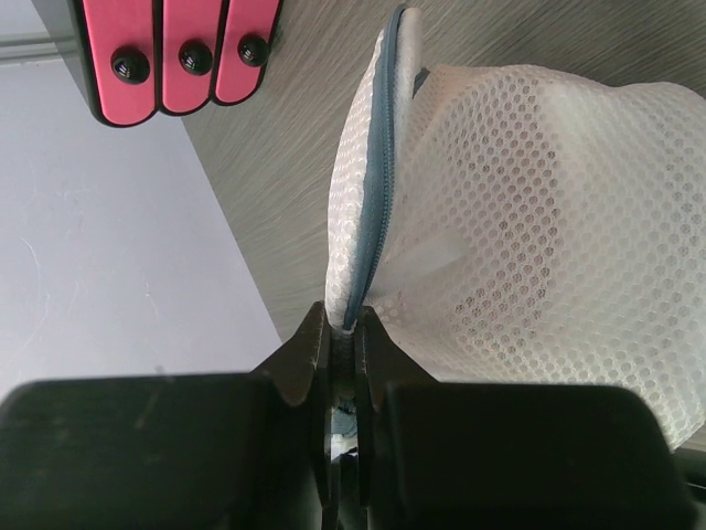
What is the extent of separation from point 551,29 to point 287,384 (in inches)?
9.99

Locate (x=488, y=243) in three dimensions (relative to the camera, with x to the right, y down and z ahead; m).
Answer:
(0.055, -0.009, 0.178)

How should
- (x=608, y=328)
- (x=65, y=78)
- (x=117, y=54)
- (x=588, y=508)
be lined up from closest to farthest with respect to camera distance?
1. (x=588, y=508)
2. (x=608, y=328)
3. (x=117, y=54)
4. (x=65, y=78)

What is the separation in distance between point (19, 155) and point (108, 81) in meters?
0.411

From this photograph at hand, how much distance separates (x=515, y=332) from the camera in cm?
17.3

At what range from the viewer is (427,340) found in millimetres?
173

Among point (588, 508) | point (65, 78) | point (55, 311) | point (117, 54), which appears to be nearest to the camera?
point (588, 508)

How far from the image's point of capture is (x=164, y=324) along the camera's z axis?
2.381 feet

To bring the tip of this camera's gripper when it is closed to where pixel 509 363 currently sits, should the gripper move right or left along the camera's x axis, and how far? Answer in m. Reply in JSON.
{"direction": "right", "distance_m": 0.064}

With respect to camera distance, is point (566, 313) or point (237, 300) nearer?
point (566, 313)

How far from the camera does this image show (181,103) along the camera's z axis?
1.493 feet

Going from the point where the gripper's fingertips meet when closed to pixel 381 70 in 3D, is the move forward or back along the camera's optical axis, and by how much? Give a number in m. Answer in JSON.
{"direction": "back", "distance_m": 0.025}

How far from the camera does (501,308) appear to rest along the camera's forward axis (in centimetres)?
17.5

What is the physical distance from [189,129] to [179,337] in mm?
366

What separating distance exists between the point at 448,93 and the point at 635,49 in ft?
0.361

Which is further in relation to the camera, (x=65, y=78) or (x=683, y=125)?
(x=65, y=78)

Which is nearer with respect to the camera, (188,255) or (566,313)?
(566,313)

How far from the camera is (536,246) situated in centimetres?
17.5

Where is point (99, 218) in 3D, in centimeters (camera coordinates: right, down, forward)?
(-41.8, -7.6, 70.3)

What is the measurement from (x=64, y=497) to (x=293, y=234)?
0.569m

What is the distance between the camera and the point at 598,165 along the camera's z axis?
0.177m

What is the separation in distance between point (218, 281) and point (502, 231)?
677 mm

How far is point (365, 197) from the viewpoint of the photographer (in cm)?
11.9

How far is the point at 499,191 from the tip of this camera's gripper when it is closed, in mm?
85

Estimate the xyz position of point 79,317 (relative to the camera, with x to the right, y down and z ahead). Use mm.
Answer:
(-429, 83, 669)

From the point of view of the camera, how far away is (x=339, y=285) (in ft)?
0.400

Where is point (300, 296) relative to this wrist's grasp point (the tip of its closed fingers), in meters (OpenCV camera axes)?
(-0.079, 0.030, 0.506)
